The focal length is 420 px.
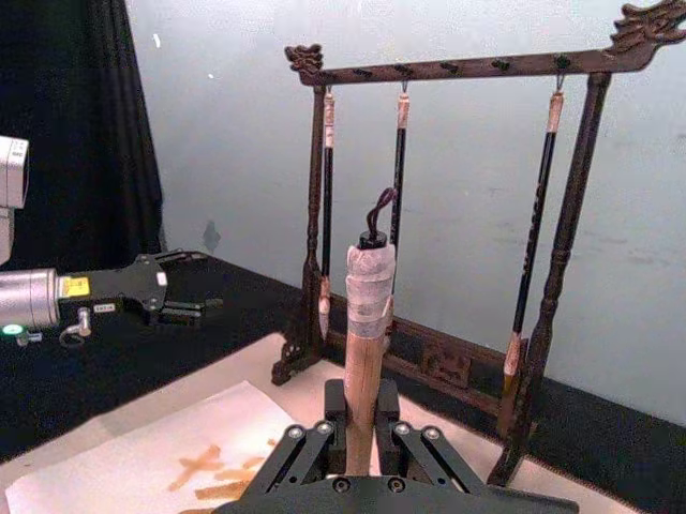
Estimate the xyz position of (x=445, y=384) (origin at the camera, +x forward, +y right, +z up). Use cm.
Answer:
(40.3, 10.0, -12.2)

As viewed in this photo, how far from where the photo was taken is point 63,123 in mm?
882

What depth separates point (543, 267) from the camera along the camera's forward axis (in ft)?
1.626

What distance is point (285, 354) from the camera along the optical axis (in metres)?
0.494

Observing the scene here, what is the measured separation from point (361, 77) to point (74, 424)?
1.463ft

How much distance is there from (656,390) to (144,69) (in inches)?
42.88

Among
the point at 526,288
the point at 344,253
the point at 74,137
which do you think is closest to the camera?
the point at 526,288

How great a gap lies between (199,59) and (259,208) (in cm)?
31.3

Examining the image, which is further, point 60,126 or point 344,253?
point 60,126

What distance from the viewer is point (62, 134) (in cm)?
88.3

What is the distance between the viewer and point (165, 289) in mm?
432

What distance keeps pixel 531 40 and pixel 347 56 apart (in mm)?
251

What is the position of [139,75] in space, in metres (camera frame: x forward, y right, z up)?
(0.961, -0.461, 0.418)

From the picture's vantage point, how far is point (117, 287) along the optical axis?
419mm

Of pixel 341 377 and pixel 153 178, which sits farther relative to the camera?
pixel 153 178

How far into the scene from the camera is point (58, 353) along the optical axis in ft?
1.825

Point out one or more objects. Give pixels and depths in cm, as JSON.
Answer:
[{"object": "handle", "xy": [366, 321], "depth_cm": 12.7}]

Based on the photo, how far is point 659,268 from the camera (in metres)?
0.423
